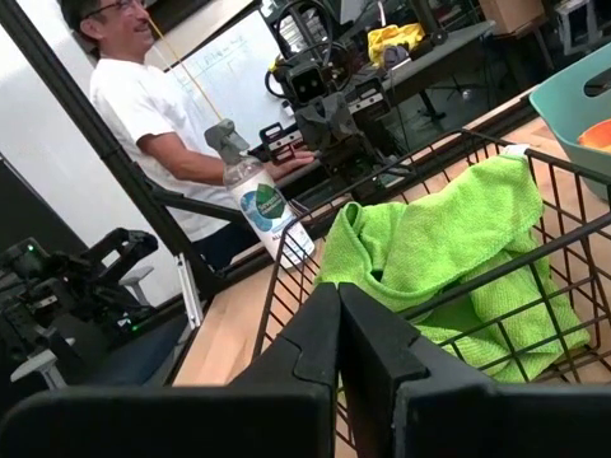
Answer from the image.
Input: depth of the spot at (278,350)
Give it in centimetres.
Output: 6.8
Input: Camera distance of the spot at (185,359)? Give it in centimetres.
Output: 63.8
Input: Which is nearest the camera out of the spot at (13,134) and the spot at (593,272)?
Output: spot at (593,272)
